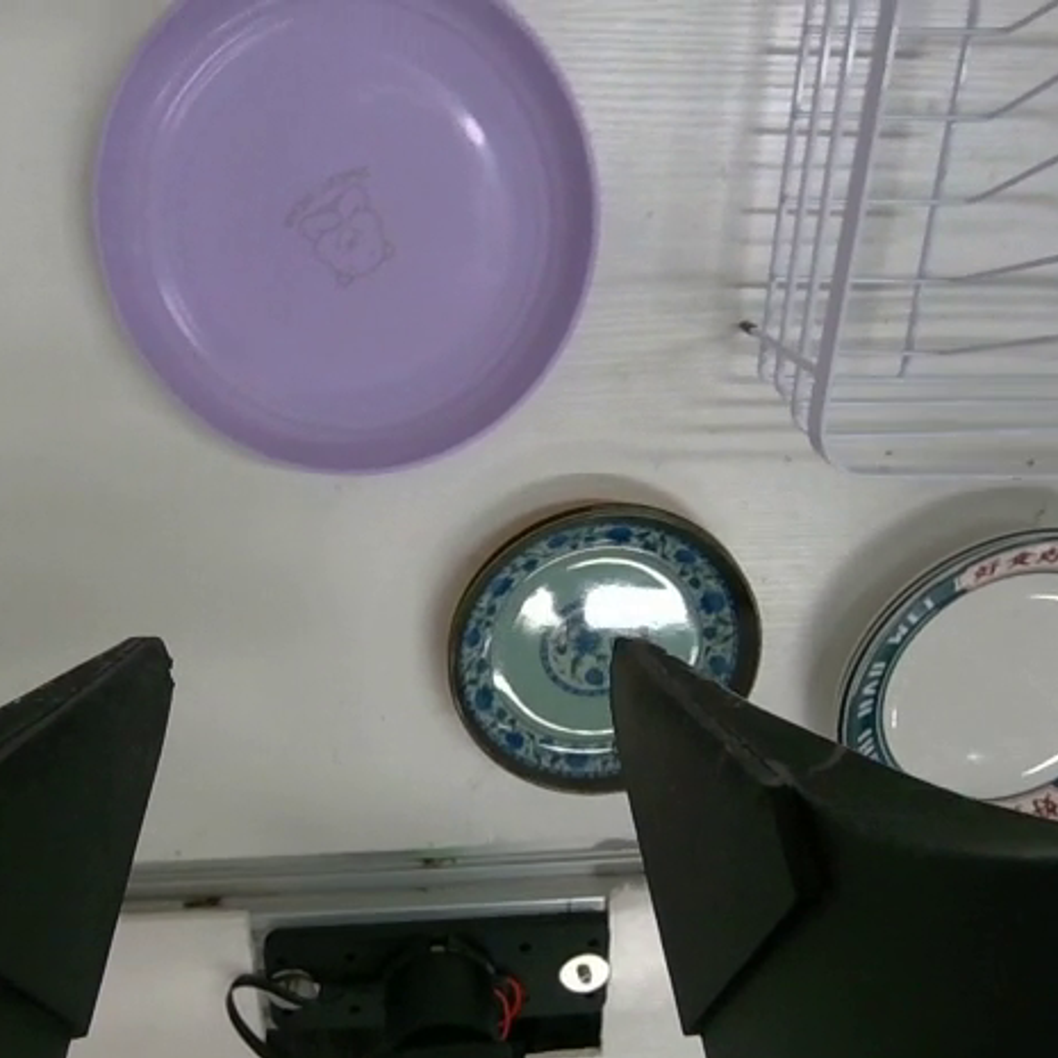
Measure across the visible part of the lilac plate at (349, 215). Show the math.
Physical size ≈ 20.5 cm
Edges: (98, 235), (594, 235)
Size in the image = 594 − 98 = 496 px
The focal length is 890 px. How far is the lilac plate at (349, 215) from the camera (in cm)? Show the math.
Distance from the camera = focal length × physical size ÷ size in the image = 890 × 20.5 ÷ 496 = 36.8 cm
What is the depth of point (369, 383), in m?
0.40
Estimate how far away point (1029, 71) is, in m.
0.36
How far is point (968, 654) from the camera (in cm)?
44.2
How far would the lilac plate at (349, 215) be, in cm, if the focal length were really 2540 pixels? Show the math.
Distance from the camera = focal length × physical size ÷ size in the image = 2540 × 20.5 ÷ 496 = 105.0 cm
